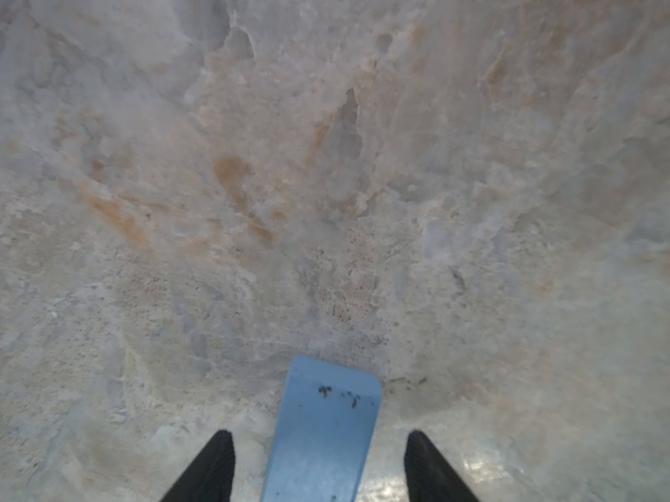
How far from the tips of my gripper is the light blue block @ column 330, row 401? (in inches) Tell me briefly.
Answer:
The light blue block @ column 330, row 401 lies roughly 0.6in from the fingertips.
